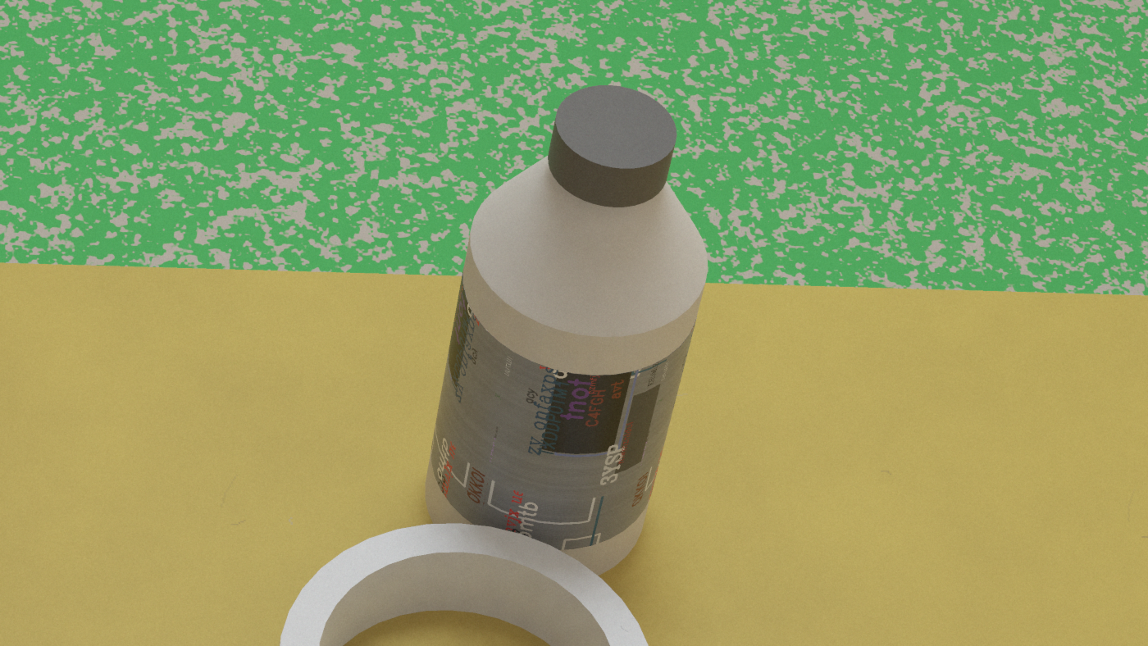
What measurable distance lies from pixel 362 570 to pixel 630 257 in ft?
0.362

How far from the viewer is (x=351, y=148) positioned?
2.181m

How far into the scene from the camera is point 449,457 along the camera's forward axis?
0.841 meters

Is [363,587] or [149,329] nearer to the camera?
[363,587]

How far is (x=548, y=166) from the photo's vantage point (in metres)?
0.787

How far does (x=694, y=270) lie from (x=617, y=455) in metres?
0.055

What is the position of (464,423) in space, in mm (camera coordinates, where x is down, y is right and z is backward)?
(26, -28, -827)

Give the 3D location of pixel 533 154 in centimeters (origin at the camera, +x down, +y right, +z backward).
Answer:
(-11.7, -2.8, -220.5)

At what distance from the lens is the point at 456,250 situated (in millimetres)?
2128

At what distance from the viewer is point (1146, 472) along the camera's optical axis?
0.918m

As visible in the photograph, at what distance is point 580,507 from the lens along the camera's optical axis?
83.2cm

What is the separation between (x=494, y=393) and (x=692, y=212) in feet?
4.545

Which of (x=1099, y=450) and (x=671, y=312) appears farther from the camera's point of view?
(x=1099, y=450)

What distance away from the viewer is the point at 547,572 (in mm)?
826

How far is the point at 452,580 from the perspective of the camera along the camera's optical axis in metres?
0.834

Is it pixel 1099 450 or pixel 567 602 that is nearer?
pixel 567 602

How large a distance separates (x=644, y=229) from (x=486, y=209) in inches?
1.78

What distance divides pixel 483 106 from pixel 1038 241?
399 mm

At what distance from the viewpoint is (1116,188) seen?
7.459ft

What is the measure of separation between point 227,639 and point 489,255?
0.408 feet

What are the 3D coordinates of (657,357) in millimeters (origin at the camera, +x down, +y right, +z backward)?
(9, 21, -800)
